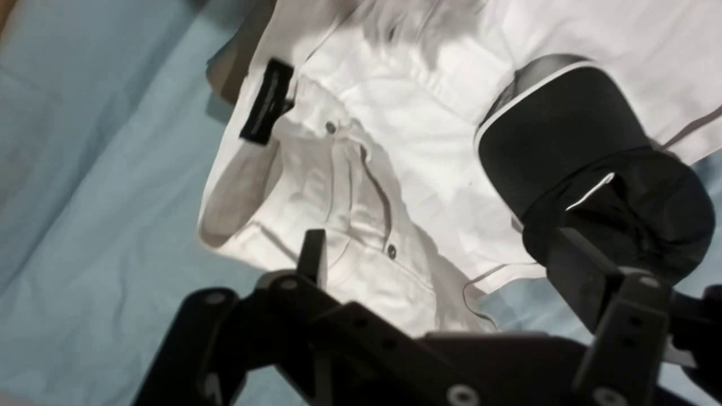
Input: How far does the shorts @ (439, 146) lie from the point of view of this shot?
Output: 36.1 centimetres
Input: How far does the spot at pixel (445, 258) lie from the point of view of this shot?
Output: 44.4 centimetres
Input: How far does the spot at pixel (667, 240) lie from the point of view of this shot?
Output: 37.2 centimetres
